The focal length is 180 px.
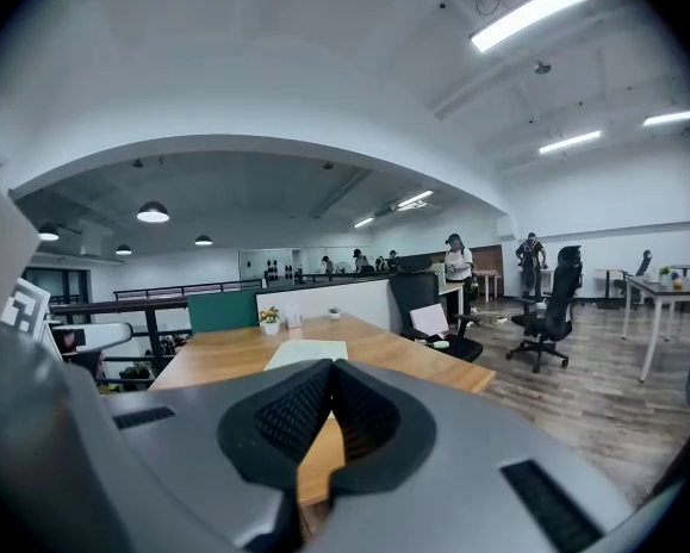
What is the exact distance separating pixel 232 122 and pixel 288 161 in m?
2.846

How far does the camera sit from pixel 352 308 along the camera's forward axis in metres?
1.352

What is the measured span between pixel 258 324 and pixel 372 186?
15.724 feet

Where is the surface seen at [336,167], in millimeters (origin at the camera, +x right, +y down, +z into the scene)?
(-180, -2596, 3869)

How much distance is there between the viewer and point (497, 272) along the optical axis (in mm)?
4026

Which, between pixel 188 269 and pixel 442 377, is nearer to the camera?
pixel 442 377

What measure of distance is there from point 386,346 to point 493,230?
5.172 metres

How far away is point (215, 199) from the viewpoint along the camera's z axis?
14.006 ft

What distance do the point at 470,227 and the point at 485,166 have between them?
1.845m

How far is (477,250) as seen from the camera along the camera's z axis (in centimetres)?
445.8

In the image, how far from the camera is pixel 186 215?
14.689 feet

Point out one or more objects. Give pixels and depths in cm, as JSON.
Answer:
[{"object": "folder", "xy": [306, 353], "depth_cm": 54.8}]

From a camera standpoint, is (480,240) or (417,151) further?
(480,240)

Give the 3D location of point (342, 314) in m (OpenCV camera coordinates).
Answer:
(-0.016, 0.266, 1.259)

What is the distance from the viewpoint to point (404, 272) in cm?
154.8

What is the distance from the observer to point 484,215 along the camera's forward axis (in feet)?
13.369

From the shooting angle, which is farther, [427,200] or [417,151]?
[427,200]

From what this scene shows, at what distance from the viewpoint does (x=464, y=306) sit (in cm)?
266.1
